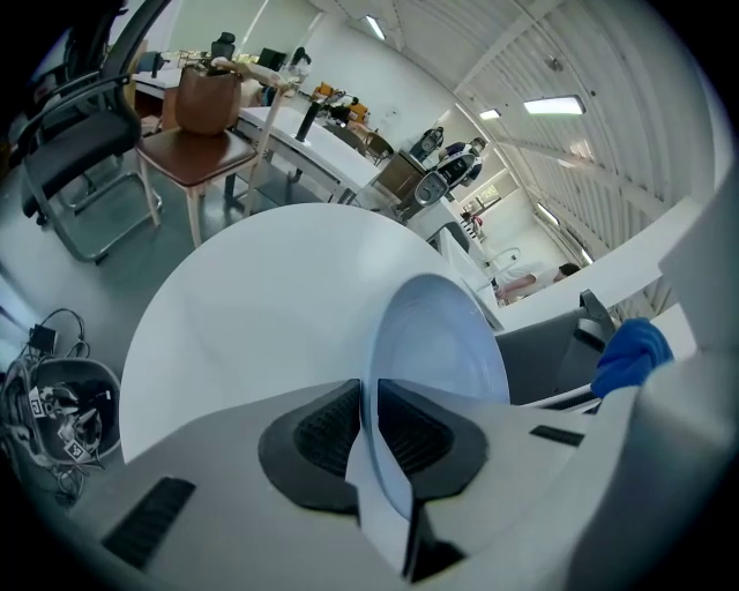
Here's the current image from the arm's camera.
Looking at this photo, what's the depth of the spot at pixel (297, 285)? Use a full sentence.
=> From the viewpoint of this photo, the spot at pixel (297, 285) is 13.2 cm away.
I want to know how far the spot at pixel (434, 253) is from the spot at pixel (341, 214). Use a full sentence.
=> The distance separating the spot at pixel (434, 253) and the spot at pixel (341, 214) is roughly 19.6 cm.
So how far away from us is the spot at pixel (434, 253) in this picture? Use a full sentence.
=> Measured from the camera, the spot at pixel (434, 253) is 31.2 cm away.
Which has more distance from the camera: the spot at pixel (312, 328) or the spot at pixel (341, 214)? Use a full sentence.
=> Comparing the spot at pixel (341, 214) with the spot at pixel (312, 328), the object at greater depth is the spot at pixel (341, 214).
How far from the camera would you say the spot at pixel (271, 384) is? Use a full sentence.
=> The spot at pixel (271, 384) sits 9.7 cm from the camera.
